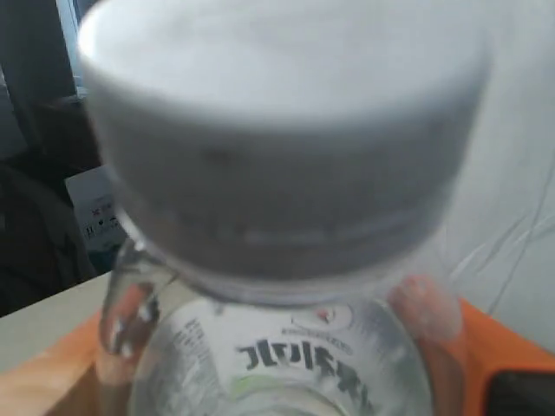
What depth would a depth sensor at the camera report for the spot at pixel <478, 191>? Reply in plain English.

The estimated depth of the spot at pixel <478, 191> from the camera is 0.599 m.

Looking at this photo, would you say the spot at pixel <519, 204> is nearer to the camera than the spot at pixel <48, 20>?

yes

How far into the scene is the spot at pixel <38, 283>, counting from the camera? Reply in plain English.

The spot at pixel <38, 283> is at a depth of 1.566 m.

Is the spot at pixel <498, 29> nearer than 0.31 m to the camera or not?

no

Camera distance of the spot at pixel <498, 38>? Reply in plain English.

The depth at the spot at pixel <498, 38> is 0.524 m.

